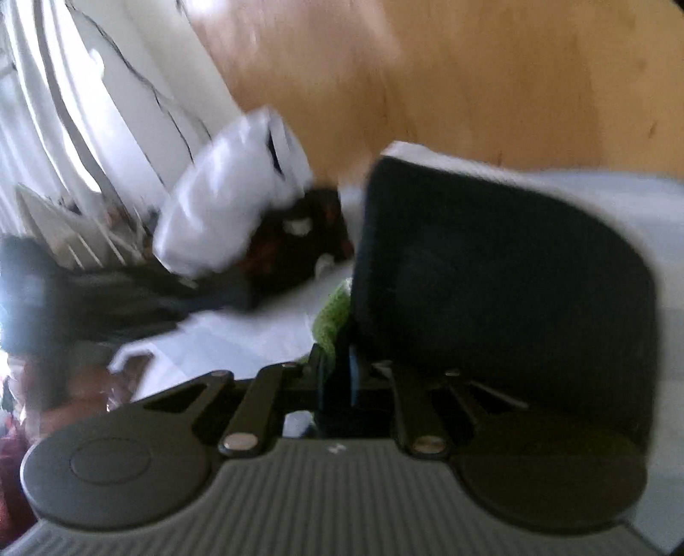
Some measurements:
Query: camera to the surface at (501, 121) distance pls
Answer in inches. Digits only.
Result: 15.3
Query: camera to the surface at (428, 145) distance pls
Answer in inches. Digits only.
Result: 19.3
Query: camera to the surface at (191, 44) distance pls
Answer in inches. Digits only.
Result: 19.9
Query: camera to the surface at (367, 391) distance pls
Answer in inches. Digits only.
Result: 3.4
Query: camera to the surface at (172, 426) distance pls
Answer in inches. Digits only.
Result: 2.2
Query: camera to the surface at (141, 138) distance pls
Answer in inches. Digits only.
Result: 24.5
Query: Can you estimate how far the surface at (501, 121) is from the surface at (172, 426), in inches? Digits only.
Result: 19.7
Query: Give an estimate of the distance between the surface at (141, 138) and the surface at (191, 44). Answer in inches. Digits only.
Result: 10.3
